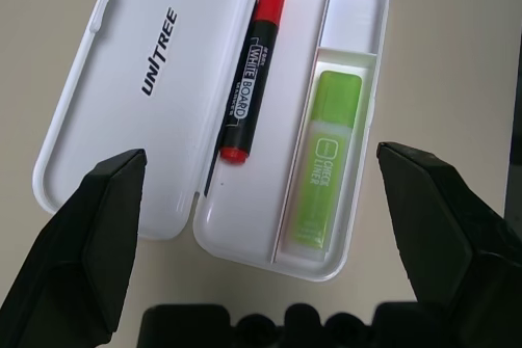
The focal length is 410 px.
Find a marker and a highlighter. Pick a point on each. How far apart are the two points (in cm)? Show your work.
Marker: at (250, 79), depth ≈ 25.0 cm
Highlighter: at (327, 139), depth ≈ 23.5 cm
Difference in the image plane ≈ 5.7 cm
Depth difference = 25.0 - 23.5 = 1.5 cm
Straight-line distance = √(difference in the image plane² + depth difference²) = √(5.7² + 1.5²) = 5.9 cm
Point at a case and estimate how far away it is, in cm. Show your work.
Position in the image: (149, 84)
Edges: (81, 42), (370, 120)
Span in the image = √((370 - 81)² + (120 - 42)²) = 299 px
Actual span ≈ 16.8 cm
Distance = focal length × actual span / span in the image = 410 × 16.8 / 299 = 23.0 cm
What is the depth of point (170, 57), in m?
0.23
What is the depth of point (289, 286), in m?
0.23
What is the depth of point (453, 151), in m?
0.24
